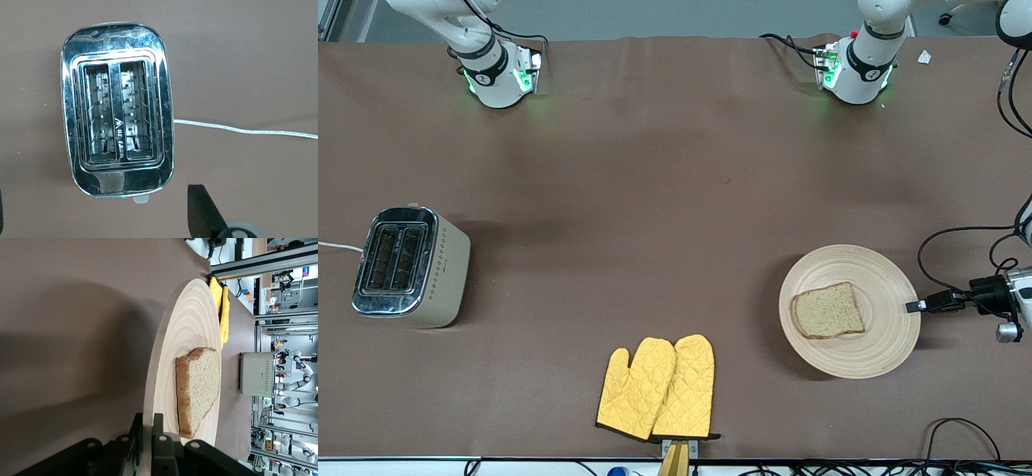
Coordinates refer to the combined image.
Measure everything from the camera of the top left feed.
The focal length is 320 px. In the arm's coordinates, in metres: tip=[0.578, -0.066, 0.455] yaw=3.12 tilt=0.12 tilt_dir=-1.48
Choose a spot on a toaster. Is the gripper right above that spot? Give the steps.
Toaster: pixel (115, 108)
Going straight down, the gripper lands at: (109, 116)
Error right in the picture ≈ 0.010 m
Error up in the picture ≈ 0.016 m
Picture right, in the arm's axes = (cos(yaw), sin(yaw)) = (cos(3.12), sin(3.12)) = (-1.000, 0.022)
Picture up, in the arm's axes = (-sin(yaw), cos(yaw)) = (-0.022, -1.000)
Move = error right · picture right + error up · picture up = 0.010 · (-1.000, 0.022) + 0.016 · (-0.022, -1.000) = (-0.010, -0.016) m
Target = tip + move = (0.578, -0.066) + (-0.010, -0.016) = (0.568, -0.082) m
Distance to move = √((-0.010)² + (-0.016)²) = 0.019 m
Lined up (within 0.02 m)? 0.019 < 0.02, so yes
